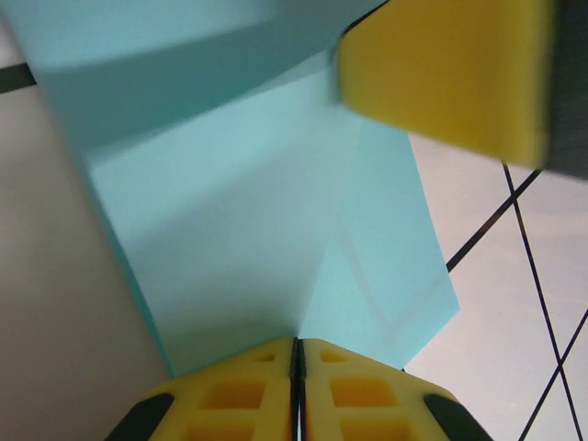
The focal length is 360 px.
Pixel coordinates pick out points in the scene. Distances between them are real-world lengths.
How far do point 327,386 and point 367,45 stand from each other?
63mm

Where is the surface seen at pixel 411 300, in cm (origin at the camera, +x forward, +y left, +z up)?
(12.4, -4.1, -2.7)

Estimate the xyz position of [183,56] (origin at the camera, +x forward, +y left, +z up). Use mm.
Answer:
(81, 24, 37)

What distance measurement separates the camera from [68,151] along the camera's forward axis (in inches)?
2.70

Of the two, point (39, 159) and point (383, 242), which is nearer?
point (39, 159)

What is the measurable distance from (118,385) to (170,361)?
0.01 m

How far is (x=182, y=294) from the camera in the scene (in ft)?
0.26

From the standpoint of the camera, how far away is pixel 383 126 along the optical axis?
0.385 ft

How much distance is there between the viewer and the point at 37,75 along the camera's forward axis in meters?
0.07

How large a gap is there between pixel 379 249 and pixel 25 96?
0.318 feet

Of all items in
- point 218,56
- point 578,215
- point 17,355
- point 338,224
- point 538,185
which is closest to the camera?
point 17,355

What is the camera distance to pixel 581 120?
0.05 meters

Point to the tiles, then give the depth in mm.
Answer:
(514, 303), 165 mm

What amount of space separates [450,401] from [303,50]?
0.09 meters

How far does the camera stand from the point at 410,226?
0.12m

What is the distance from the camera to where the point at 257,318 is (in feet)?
0.30

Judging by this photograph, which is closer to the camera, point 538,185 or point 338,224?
point 338,224

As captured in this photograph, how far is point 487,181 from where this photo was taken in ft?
0.50
